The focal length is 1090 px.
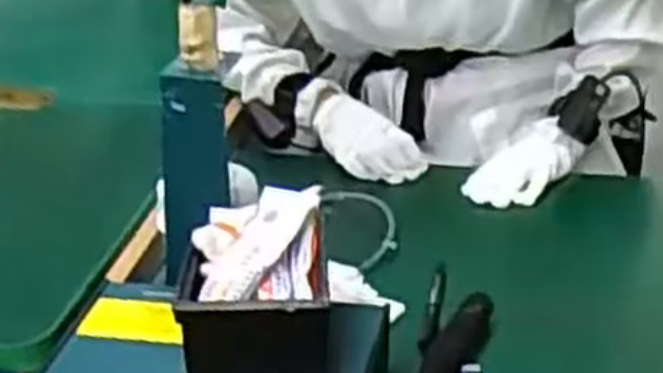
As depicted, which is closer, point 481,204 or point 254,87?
point 481,204

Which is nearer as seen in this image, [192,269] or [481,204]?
[192,269]

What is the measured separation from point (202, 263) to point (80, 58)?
4.082 ft

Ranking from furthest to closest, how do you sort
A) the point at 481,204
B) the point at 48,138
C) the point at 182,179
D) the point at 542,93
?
1. the point at 48,138
2. the point at 542,93
3. the point at 481,204
4. the point at 182,179

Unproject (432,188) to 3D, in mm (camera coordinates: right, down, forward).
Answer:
(110, 2, 1183)

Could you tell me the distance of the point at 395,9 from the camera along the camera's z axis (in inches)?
47.24

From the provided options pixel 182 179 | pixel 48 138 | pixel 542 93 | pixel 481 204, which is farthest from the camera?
pixel 48 138

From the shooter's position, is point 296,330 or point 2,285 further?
point 2,285

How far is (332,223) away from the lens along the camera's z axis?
104.2 cm

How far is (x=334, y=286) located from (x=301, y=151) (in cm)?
38.7

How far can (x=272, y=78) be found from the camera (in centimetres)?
127.2

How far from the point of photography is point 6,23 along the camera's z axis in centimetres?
188.5

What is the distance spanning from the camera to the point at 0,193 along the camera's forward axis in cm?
201.9

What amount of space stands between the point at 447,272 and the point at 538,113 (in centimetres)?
31.6

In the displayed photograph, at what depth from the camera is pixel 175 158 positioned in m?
0.92

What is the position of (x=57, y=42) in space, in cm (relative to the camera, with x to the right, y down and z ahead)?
(-47.0, -24.7, 193.3)

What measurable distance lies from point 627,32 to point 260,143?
1.437 ft

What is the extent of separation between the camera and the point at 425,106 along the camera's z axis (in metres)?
1.26

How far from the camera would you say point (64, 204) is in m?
2.06

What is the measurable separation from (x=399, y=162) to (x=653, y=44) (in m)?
0.32

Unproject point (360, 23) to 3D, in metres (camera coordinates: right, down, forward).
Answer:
(0.033, -0.184, 1.243)

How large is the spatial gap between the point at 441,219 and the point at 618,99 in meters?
0.26

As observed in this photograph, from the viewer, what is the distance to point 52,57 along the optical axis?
6.363 ft
